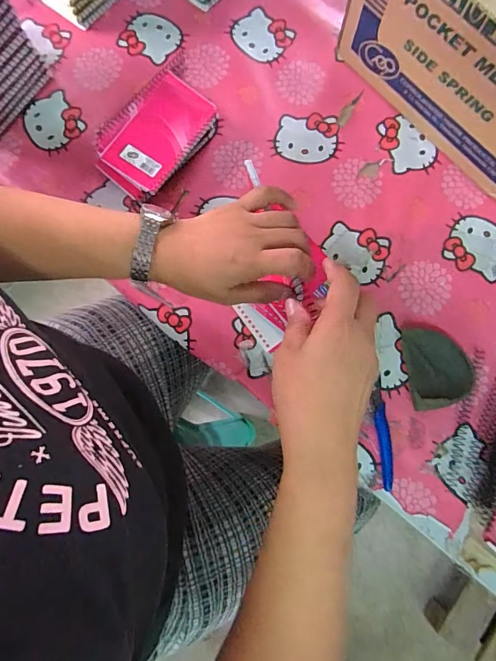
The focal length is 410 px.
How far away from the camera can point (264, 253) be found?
32.5 centimetres

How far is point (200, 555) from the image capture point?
1.428 ft

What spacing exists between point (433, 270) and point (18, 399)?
0.46 meters

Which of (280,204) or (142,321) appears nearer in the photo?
(280,204)

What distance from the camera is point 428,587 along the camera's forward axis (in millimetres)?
1022

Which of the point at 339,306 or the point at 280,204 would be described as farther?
the point at 280,204

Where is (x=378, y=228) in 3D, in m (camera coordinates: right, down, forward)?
(0.161, -0.126, 0.507)

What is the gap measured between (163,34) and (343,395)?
0.57 meters

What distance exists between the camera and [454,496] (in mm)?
444

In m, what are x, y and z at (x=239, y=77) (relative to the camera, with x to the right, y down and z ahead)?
(-0.012, -0.340, 0.551)

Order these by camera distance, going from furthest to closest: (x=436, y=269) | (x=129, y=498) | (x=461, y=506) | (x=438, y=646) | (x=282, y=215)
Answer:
(x=438, y=646) → (x=436, y=269) → (x=461, y=506) → (x=282, y=215) → (x=129, y=498)

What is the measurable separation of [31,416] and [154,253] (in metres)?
0.16

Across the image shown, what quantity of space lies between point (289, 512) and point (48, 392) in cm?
17.0

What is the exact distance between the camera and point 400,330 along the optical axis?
48.2 cm

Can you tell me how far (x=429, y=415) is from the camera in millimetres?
463

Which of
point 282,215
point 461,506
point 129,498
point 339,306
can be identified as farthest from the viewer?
point 461,506

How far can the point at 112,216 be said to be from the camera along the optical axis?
340 millimetres

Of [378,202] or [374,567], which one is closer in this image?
[378,202]

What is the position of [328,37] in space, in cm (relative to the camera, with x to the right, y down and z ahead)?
(10.9, -39.9, 55.8)

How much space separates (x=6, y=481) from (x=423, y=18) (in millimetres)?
541

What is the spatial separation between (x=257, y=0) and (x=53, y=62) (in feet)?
0.96

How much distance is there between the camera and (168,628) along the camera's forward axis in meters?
0.42

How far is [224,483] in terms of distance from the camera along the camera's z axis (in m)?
0.48
